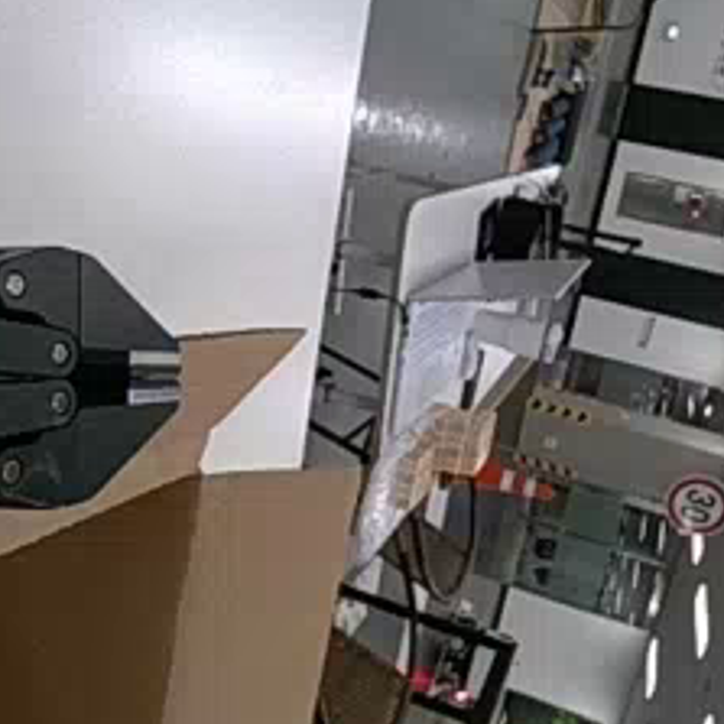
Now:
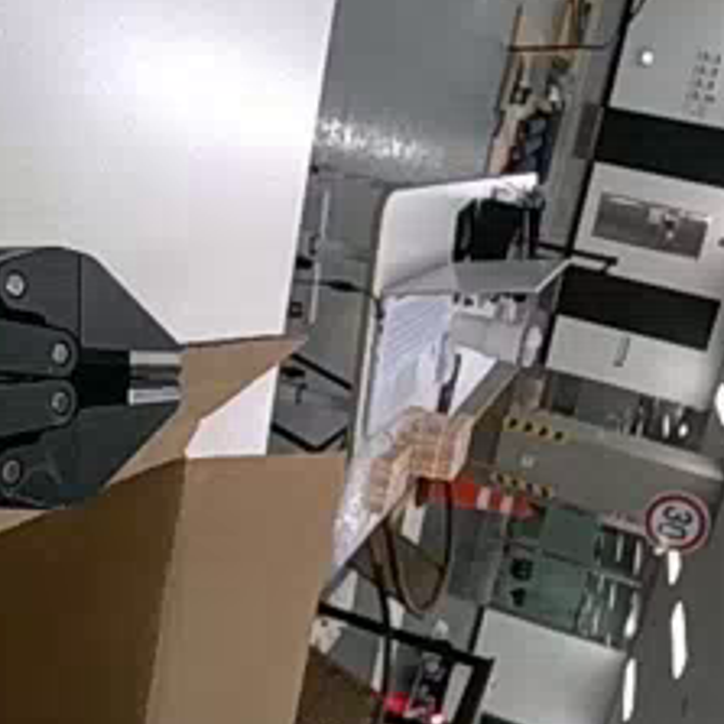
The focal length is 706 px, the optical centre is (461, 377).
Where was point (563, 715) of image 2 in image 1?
[586, 691]
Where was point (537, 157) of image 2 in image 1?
[560, 138]
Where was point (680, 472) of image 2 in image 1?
[704, 454]
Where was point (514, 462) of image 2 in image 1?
[537, 444]
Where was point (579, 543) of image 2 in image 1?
[602, 523]
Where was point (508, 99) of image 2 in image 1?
[530, 81]
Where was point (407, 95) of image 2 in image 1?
[429, 83]
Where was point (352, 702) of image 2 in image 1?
[378, 684]
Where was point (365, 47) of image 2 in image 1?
[387, 37]
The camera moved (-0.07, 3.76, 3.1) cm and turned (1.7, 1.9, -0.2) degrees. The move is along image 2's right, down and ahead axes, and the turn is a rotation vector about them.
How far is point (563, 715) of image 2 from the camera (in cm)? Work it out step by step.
In image 1: (586, 691)
Lens distortion: small
With the camera's turn undone = (586, 691) rotated by (-1.7, -1.9, 0.2) degrees = (562, 715)
Parallax in x = 562 − 563 = -1 px, too small to triangulate
Estimated depth ≈ 1058.0 cm
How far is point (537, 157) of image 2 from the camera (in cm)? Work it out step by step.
In image 1: (560, 138)
Lens distortion: small
With the camera's turn undone = (560, 138) rotated by (-1.7, -1.9, 0.2) degrees = (536, 162)
Parallax in y = 162 − 157 = 5 px, too small to triangulate
Estimated depth ≈ 539.7 cm
